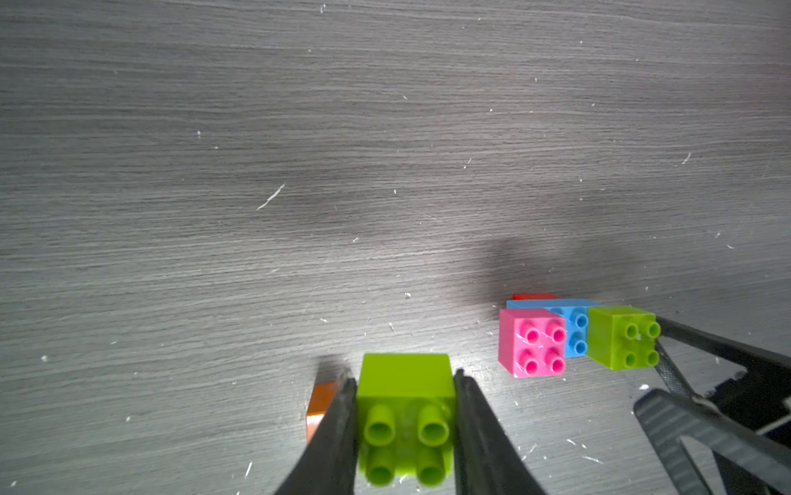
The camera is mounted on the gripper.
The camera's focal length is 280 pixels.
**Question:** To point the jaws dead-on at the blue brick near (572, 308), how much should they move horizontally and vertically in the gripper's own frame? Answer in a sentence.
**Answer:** The sideways and vertical offset from the gripper's axis to the blue brick near (572, 308) is 107 millimeters to the right and 27 millimeters down.

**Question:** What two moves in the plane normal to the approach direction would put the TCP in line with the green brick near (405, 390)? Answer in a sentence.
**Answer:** It needs 1 millimeter to the right and 15 millimeters up.

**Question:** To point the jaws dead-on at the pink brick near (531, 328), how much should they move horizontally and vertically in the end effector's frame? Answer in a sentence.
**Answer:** To line the gripper up with the pink brick near (531, 328) in its own frame, it should move 70 millimeters to the right and 20 millimeters down.

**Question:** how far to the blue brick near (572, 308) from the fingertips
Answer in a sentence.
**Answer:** The gap is 134 millimeters.

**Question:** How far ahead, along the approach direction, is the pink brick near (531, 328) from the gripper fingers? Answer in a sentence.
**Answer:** I'd say 51 millimeters.

